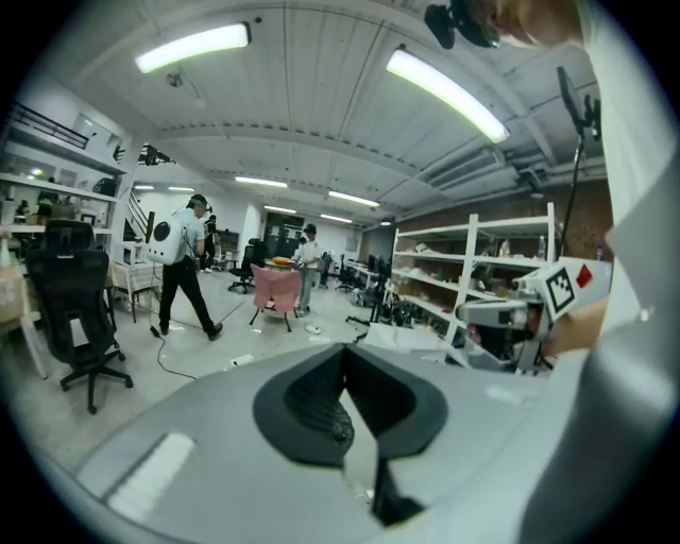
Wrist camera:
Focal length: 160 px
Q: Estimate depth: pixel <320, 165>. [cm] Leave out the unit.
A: 296.5
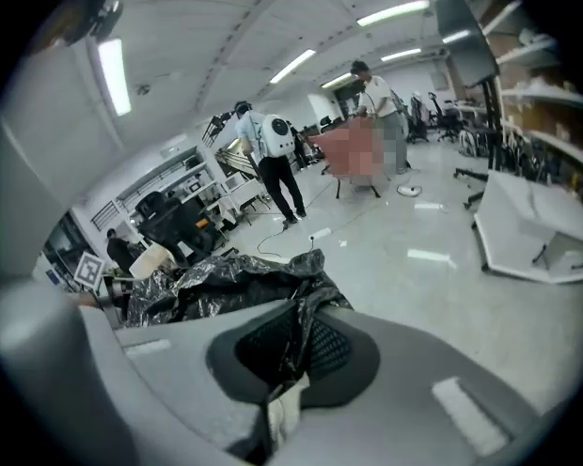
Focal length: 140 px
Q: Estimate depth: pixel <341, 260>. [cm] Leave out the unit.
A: 102.3
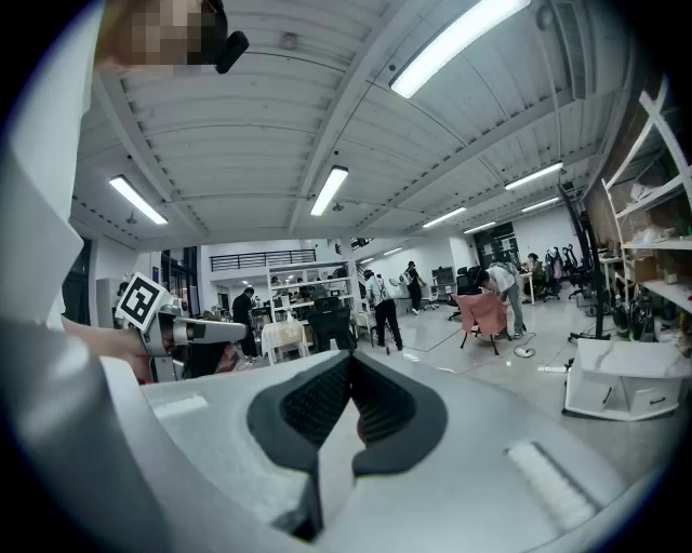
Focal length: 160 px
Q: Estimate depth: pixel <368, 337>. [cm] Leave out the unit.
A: 348.8
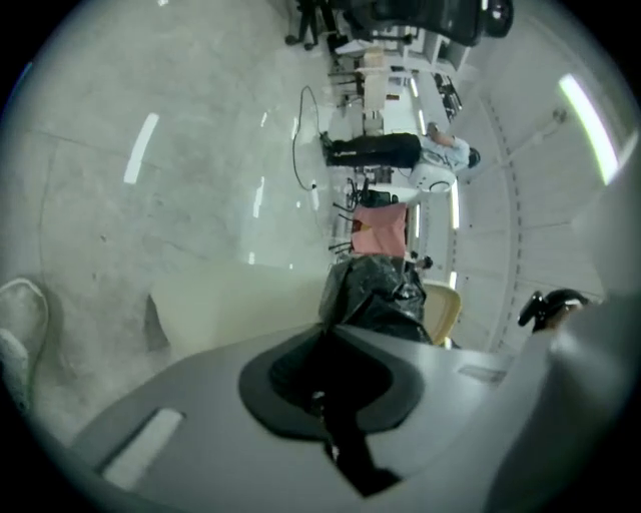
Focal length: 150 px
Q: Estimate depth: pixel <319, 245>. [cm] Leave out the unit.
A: 145.2
